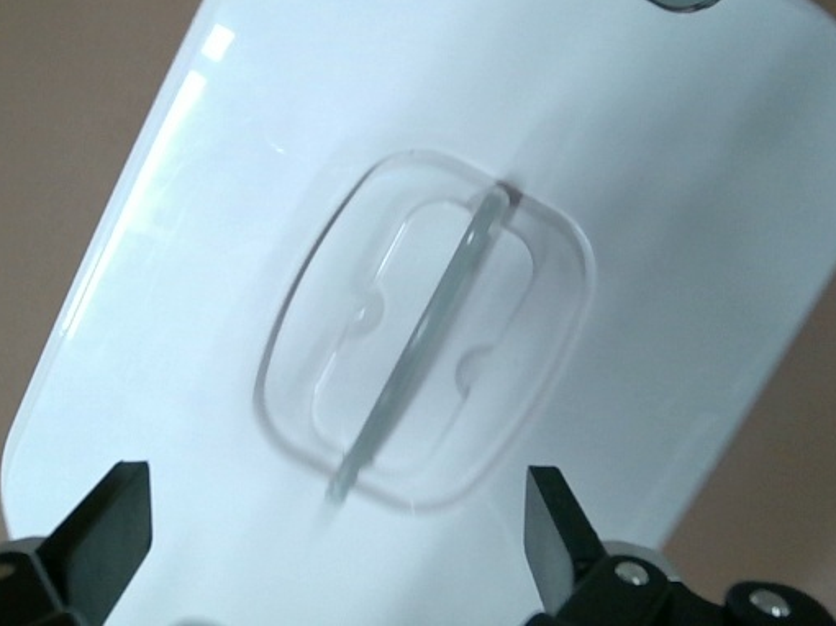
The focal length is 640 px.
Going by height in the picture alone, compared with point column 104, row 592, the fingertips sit higher.
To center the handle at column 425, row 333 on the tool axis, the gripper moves 2.7 cm to the right and 2.2 cm up.
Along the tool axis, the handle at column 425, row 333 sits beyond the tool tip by 7.1 cm.
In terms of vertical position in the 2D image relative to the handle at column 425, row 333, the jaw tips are further down.
